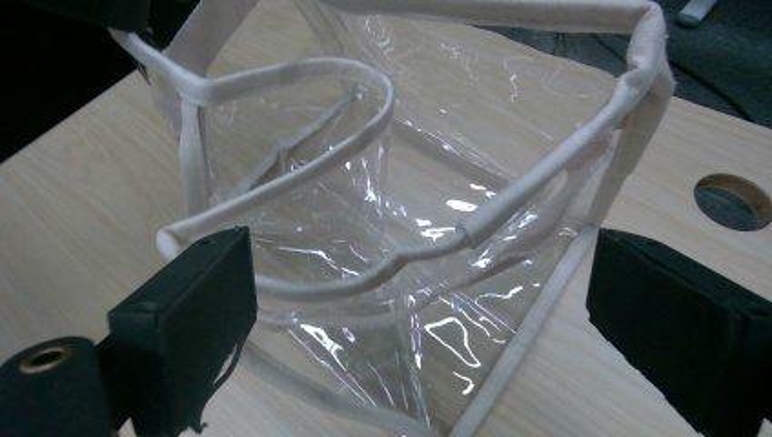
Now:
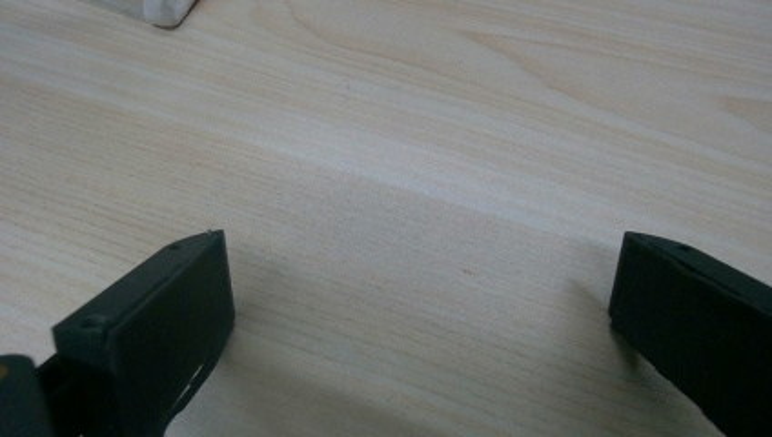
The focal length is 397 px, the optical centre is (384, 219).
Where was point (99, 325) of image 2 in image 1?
on the gripper
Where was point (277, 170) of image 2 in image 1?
out of view
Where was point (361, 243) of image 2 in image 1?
out of view
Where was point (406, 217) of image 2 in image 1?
out of view
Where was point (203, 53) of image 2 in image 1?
out of view
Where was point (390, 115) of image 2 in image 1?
out of view
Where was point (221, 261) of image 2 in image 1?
on the gripper
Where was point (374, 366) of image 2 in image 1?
out of view
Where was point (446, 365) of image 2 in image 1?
out of view
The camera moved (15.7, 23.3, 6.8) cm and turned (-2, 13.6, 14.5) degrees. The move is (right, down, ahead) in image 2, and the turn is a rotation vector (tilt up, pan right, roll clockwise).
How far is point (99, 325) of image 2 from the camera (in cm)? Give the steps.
Same point in image 1: it moves with the camera, so can't triangulate
Depth by eye: about 5.0 cm
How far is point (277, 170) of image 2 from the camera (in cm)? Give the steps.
Same point in image 1: out of view, so can't triangulate
Depth by eye: about 11.7 cm
